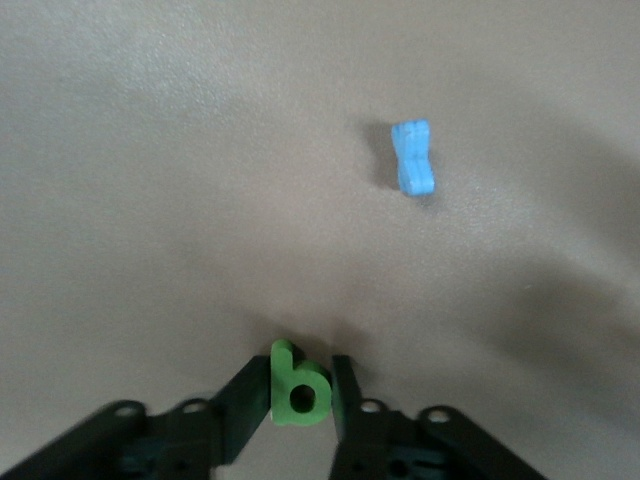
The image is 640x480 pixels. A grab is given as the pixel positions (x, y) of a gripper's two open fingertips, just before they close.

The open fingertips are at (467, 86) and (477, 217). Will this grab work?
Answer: No

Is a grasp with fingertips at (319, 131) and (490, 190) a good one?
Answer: Yes

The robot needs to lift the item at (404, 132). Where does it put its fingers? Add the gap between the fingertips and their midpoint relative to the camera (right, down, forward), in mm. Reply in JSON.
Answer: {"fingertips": [[360, 163], [454, 158]], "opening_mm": 33, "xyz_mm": [30, -30, 136]}

